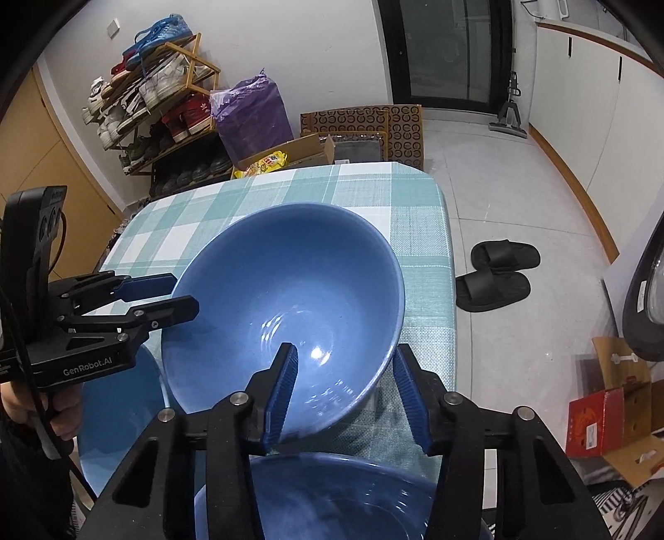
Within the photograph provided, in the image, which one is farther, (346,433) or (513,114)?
(513,114)

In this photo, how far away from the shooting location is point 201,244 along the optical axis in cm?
32.6

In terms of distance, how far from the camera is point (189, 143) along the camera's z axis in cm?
92.0

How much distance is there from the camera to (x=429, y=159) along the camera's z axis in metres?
1.079

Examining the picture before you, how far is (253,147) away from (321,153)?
24.6 cm

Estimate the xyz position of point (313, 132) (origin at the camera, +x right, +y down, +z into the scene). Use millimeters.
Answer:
(-123, -630, 894)

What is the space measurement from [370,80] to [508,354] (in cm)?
104.3

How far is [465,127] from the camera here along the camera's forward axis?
48.76 inches

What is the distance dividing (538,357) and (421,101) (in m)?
1.555

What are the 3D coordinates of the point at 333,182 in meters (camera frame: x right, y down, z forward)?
(-0.015, -0.147, 0.337)

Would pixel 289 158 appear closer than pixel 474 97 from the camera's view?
Yes

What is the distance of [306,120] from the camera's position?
34.26 inches

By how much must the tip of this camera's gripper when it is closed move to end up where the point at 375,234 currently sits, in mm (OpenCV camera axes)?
(19, -70, 30)

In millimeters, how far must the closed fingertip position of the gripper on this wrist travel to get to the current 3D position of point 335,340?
64

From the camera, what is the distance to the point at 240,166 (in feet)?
2.507

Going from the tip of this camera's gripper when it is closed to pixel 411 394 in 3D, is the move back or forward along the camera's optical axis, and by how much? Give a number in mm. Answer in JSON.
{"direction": "back", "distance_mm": 39}

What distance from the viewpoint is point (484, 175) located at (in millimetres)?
969

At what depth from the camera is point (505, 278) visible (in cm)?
65.2

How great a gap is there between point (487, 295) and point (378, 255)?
1.975 ft

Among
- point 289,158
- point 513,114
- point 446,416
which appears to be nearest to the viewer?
point 446,416

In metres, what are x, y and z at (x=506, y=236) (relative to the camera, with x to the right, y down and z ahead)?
(0.586, -0.183, 0.770)

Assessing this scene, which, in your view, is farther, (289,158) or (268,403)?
(289,158)

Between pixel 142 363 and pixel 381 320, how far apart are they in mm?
201

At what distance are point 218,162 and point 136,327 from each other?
1.026 metres

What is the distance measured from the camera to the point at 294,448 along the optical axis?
17.0cm

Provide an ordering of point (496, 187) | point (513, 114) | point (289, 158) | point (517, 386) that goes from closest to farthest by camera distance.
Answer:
point (517, 386)
point (289, 158)
point (496, 187)
point (513, 114)

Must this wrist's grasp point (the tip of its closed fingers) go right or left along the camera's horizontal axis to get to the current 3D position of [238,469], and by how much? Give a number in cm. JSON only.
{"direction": "left", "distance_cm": 2.8}
